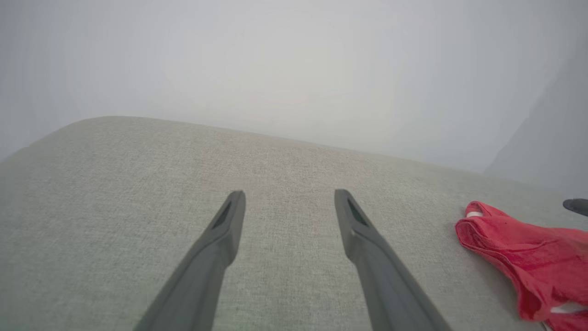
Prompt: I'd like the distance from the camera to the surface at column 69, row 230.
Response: 18.8 cm

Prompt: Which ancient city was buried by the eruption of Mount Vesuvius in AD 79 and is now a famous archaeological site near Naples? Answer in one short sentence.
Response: The city was Pompeii.

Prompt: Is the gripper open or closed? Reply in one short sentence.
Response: The gripper is open, with a clear gap between its two fingers.

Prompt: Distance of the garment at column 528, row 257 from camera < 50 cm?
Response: yes

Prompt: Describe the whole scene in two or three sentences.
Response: Two dark gripper fingers reach up from the bottom of the view over a wide, plain greyish-beige surface. A crumpled piece of red fabric lies at the right edge, with part of a dark object just above it. Behind the surface is a plain, pale background.

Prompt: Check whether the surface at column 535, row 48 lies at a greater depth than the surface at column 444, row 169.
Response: yes

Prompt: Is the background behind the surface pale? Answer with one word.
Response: Yes

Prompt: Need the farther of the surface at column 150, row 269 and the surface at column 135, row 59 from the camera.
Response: the surface at column 135, row 59

